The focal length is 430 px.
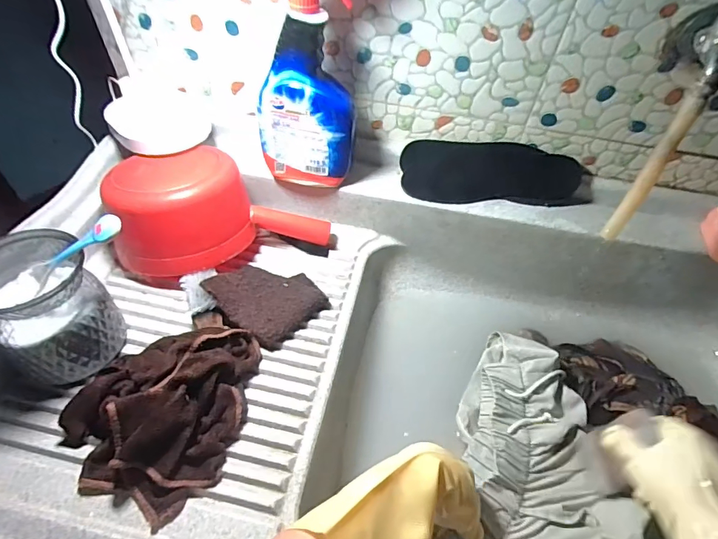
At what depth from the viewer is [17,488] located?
1.178 ft

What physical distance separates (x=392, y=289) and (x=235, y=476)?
370 millimetres

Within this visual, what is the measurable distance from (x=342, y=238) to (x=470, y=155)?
217 millimetres

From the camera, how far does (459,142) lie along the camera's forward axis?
0.60 meters

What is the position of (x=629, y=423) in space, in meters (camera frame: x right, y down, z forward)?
(0.284, 0.161, 0.447)

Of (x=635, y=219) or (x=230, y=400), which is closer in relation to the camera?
(x=230, y=400)

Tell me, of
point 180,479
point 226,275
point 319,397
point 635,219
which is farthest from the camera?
point 635,219

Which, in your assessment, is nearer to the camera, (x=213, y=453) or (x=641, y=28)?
(x=213, y=453)

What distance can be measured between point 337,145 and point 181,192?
0.659 ft

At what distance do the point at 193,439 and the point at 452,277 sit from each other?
0.43 m

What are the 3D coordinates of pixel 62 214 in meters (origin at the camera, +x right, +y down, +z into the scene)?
(-0.358, -0.066, 0.514)

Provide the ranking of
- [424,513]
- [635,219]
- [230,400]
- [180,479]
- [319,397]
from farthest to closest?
[635,219] > [319,397] > [230,400] > [180,479] > [424,513]

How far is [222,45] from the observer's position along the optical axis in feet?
1.86

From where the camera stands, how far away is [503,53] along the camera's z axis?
503mm

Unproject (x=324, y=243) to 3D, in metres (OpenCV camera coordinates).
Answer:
(-0.049, -0.036, 0.601)

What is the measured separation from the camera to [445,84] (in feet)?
1.79

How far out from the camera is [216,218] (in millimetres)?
517

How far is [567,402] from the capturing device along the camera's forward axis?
555 mm

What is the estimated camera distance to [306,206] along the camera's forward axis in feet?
2.08

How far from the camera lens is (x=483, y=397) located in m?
0.57

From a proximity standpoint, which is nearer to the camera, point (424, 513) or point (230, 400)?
point (424, 513)

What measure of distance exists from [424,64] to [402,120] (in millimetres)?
84

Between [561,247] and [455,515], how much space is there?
383 mm
